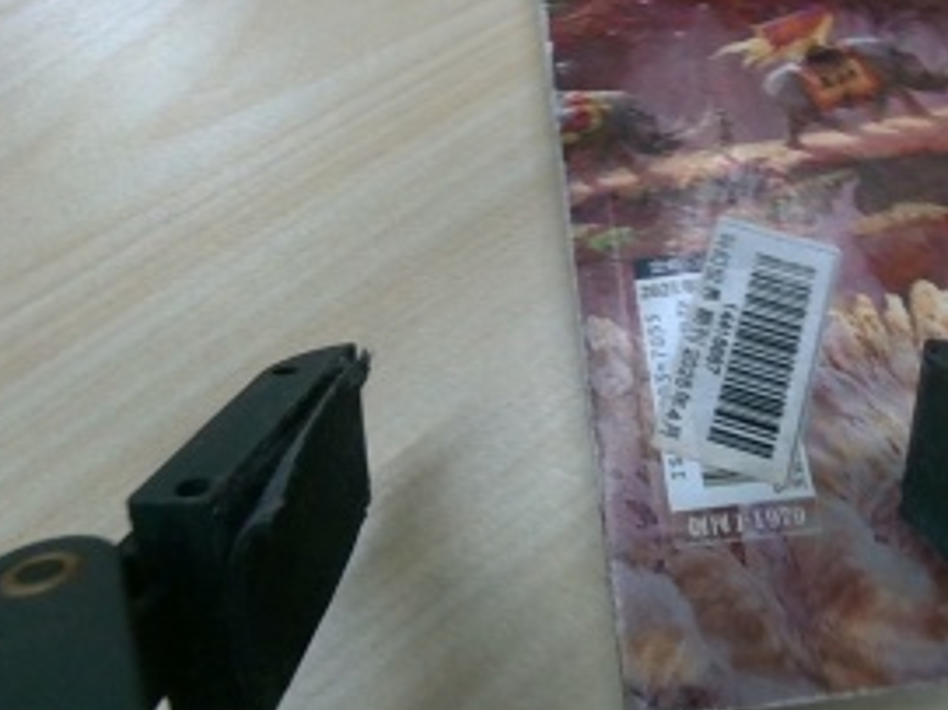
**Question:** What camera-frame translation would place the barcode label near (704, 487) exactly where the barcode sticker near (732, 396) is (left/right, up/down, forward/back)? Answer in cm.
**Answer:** 0.5 right, 1.3 up, 0.5 forward

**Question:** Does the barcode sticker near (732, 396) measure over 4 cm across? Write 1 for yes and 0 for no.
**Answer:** 0

